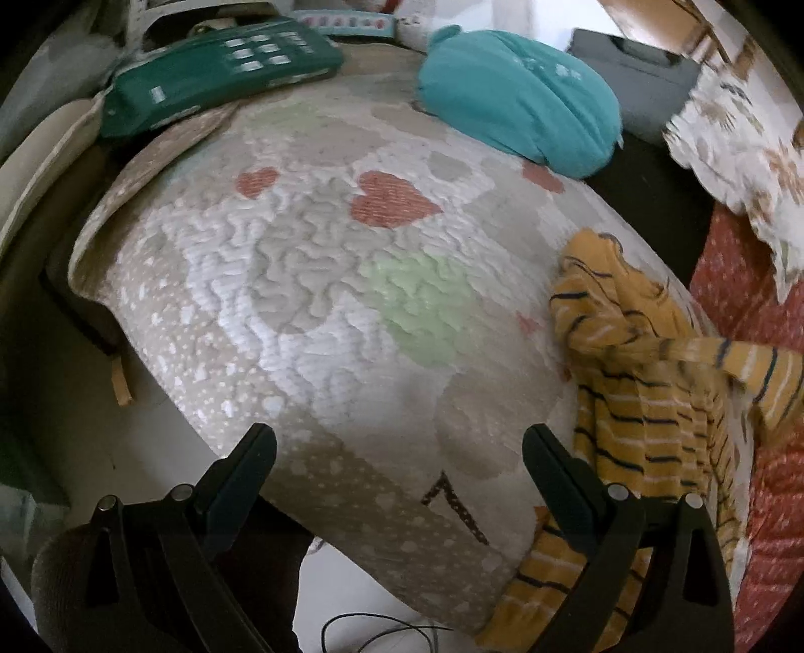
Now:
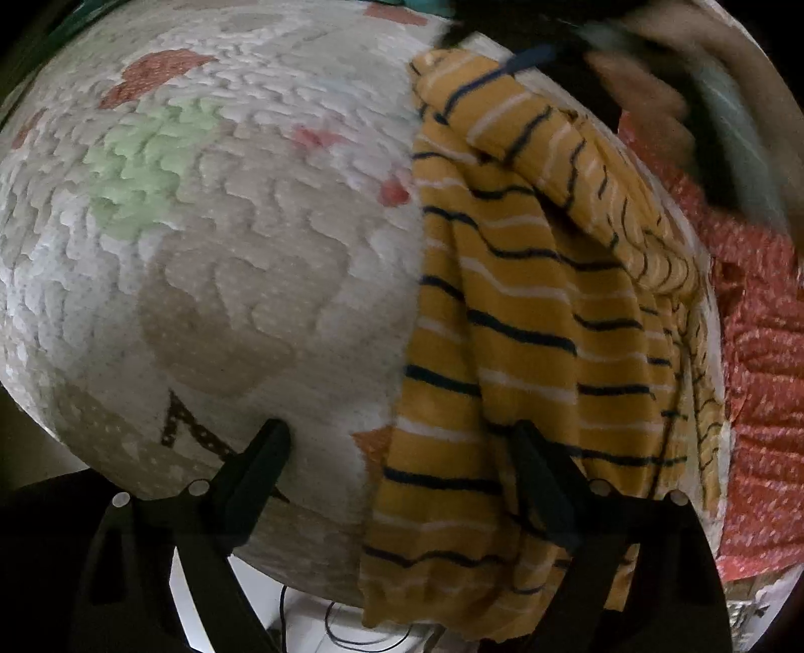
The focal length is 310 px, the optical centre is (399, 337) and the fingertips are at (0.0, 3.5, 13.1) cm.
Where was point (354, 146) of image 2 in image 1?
[545, 334]
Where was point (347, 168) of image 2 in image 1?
[544, 352]
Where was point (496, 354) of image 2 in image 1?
[609, 472]
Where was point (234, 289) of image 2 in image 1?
[494, 420]
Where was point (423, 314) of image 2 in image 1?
[576, 449]
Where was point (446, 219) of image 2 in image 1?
[591, 396]
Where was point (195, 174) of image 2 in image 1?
[467, 334]
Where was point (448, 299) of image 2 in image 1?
[587, 441]
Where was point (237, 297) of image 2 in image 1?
[496, 425]
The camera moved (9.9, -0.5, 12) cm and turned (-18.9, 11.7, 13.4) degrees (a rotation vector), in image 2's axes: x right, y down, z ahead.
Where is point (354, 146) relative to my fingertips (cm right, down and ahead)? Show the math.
Match in image 1: (545, 334)
Lens distortion: too large to triangulate
Depth ≈ 16.1 cm
Right of the camera ≈ -2.8 cm
Down from the camera ≈ -11.6 cm
From the fingertips = (right, down, depth) − fingertips = (-2.8, -11.6, 16.1) − (0.0, 3.5, 13.1) = (-2.8, -15.1, 3.0) cm
Is that point where the fingertips would close? no
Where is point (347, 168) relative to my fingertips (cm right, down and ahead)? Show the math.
Match in image 1: (544, 352)
Lens distortion: too large to triangulate
Depth ≈ 15.4 cm
Right of the camera ≈ -2.9 cm
Down from the camera ≈ -9.5 cm
From the fingertips = (right, down, depth) − fingertips = (-2.9, -9.5, 15.4) − (0.0, 3.5, 13.1) = (-2.9, -13.0, 2.3) cm
Is that point where the fingertips would close? no
